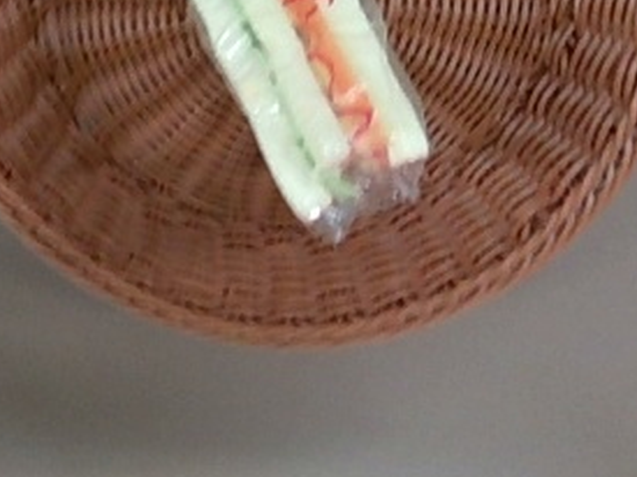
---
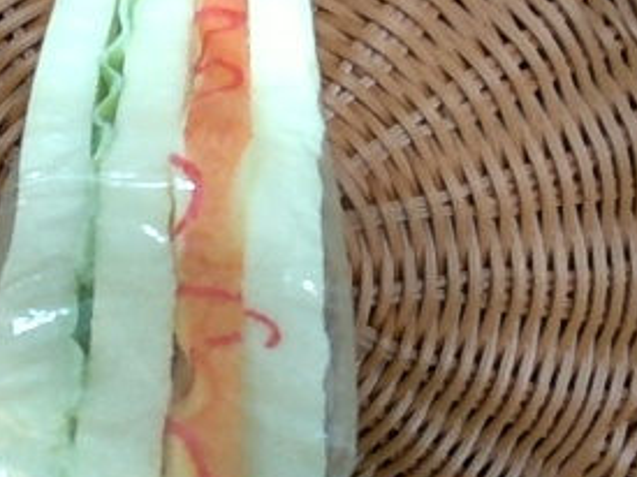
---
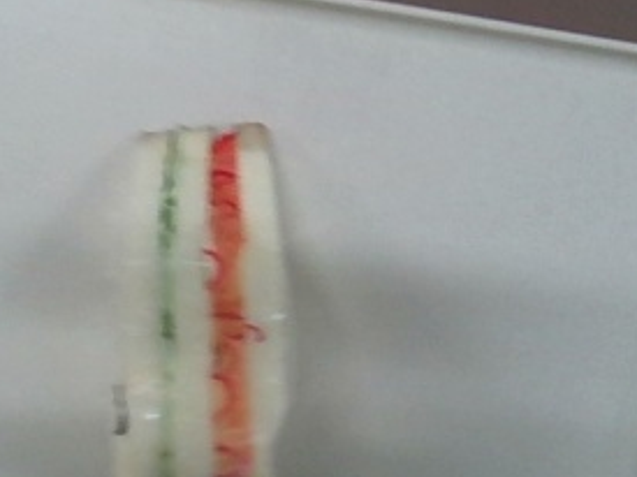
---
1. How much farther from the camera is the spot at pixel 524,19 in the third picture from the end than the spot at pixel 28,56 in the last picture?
6.5 centimetres.
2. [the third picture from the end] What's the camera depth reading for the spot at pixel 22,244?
42.8 centimetres.
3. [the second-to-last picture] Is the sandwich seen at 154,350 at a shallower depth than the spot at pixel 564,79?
Yes.
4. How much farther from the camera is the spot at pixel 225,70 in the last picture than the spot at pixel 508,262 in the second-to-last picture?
11.2 centimetres.
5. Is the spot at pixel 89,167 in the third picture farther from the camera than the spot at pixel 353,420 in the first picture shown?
No.
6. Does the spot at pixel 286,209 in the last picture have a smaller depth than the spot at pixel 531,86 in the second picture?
No.
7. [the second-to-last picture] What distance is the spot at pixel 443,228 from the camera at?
21.0 centimetres.
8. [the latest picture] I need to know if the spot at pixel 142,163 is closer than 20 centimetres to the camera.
No.
